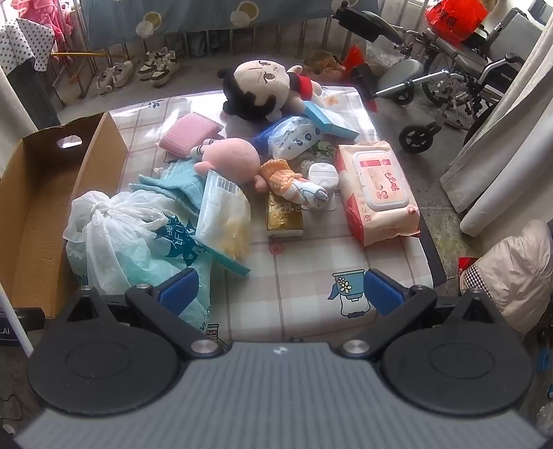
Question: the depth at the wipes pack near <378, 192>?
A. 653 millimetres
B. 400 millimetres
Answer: B. 400 millimetres

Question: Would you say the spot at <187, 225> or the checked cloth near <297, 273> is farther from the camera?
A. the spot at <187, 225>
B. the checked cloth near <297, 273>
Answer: B. the checked cloth near <297, 273>

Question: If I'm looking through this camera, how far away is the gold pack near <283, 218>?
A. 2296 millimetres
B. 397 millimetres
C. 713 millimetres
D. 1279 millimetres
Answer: B. 397 millimetres

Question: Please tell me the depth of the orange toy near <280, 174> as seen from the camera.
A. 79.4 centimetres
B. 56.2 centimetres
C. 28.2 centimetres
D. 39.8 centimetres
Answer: D. 39.8 centimetres

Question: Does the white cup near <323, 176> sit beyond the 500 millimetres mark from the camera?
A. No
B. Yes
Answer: A. No

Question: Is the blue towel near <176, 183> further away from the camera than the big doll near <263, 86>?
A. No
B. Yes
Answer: A. No

